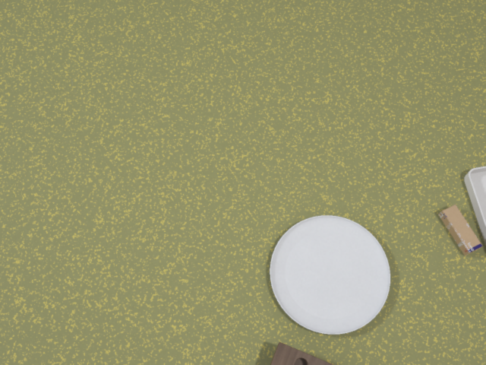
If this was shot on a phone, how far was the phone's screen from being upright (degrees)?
69 degrees
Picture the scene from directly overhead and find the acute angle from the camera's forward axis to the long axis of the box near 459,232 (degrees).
27 degrees
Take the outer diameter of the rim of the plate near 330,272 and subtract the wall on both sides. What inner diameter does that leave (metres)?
0.132 m
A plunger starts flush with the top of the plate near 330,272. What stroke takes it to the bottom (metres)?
0.007 m
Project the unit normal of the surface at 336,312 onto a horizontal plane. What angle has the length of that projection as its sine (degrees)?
0 degrees
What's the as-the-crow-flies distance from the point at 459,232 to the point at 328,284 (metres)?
0.161 m
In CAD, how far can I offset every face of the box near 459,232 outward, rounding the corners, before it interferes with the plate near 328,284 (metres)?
0.083 m
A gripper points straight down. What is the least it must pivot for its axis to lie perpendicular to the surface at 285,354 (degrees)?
0 degrees
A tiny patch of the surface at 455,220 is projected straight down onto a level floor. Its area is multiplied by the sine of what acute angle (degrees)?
89 degrees
